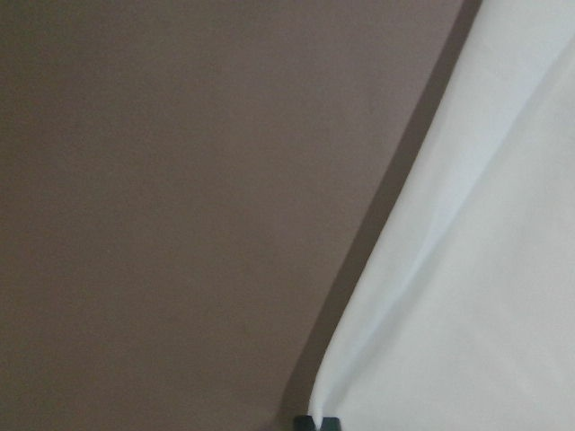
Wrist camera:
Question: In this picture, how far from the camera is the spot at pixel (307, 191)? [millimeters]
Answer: About 163 mm from the camera.

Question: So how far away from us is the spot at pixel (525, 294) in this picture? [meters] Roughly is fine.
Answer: Its depth is about 0.16 m.

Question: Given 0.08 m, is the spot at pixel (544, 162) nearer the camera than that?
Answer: no

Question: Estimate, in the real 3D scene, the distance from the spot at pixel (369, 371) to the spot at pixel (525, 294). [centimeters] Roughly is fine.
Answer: Roughly 7 cm.

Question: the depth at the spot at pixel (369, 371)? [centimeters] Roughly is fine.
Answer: I'd estimate 16 cm.

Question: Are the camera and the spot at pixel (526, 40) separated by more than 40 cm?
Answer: no

